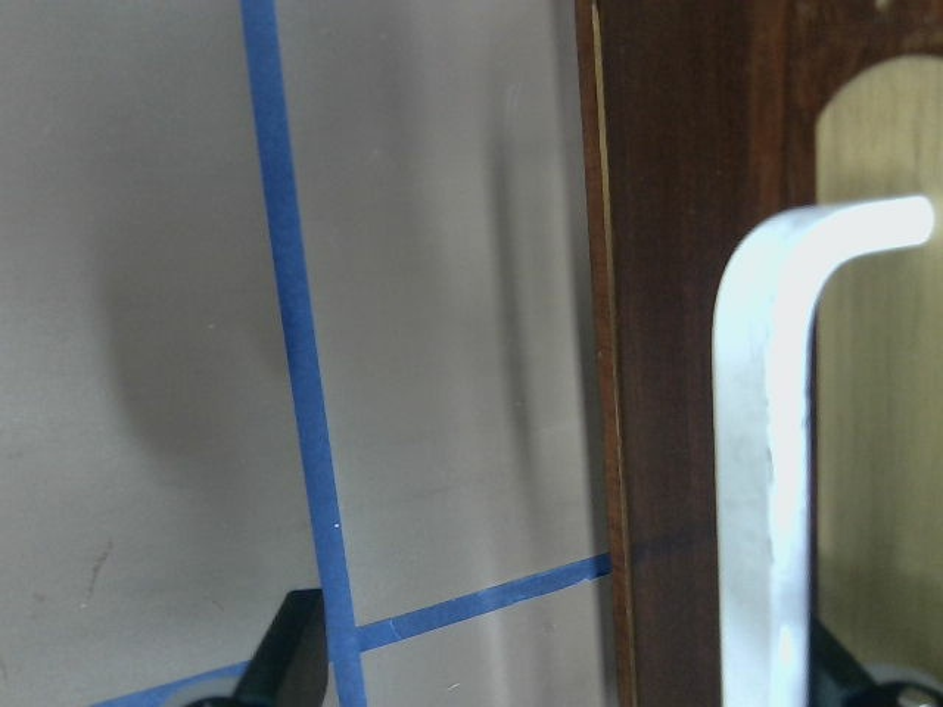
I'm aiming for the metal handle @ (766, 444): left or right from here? Right
